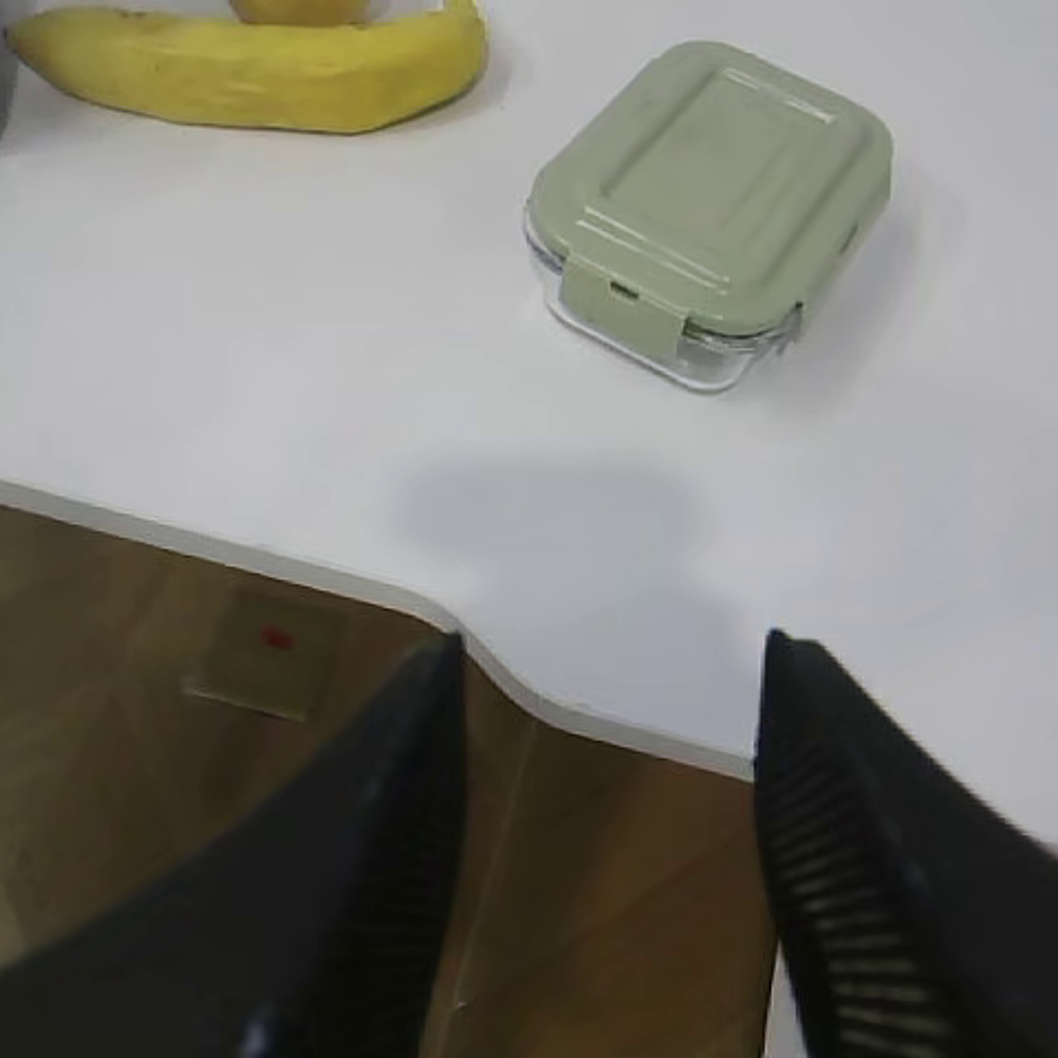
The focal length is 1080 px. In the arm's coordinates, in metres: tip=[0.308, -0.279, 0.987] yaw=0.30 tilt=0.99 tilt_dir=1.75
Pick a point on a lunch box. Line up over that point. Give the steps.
Lunch box: at (710, 201)
Spot straight below the gripper: (465, 981)
Offset right in the picture ≈ 0.069 m
Offset up in the picture ≈ 0.246 m
Picture right, in the arm's axes = (cos(yaw), sin(yaw)) = (cos(0.30), sin(0.30)) = (0.955, 0.296)
Picture up, in the arm's axes = (-sin(yaw), cos(yaw)) = (-0.296, 0.955)
Move = offset right · picture right + offset up · picture up = 0.069 · (0.955, 0.296) + 0.246 · (-0.296, 0.955) = (-0.007, 0.255) m
Goal = tip + move = (0.308, -0.279) + (-0.007, 0.255) = (0.301, -0.024) m
Length of the move = √((-0.007)² + 0.255²) = 0.255 m
Lined up to begin with (within 0.02 m)? 0.255 ≥ 0.02, so no
